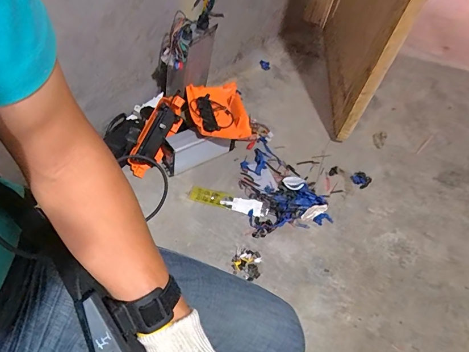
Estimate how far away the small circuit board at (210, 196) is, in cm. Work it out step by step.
Edge pixels: (190, 190), (231, 199)
Actual size: about 13.1 cm
Size in the image = sqrt((231 - 190)^2 + (199 - 190)^2) = 42 px
Focal length: about 340 px
Depth = focal length * actual size / size in the image = 340 * 13.1 / 42 = 106.0 cm
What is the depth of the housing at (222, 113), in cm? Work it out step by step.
Edge pixels: (189, 115), (248, 115)
Actual size: about 19.4 cm
Size in the image = 248 - 189 = 59 px
Depth = focal length * actual size / size in the image = 340 * 19.4 / 59 = 111.8 cm
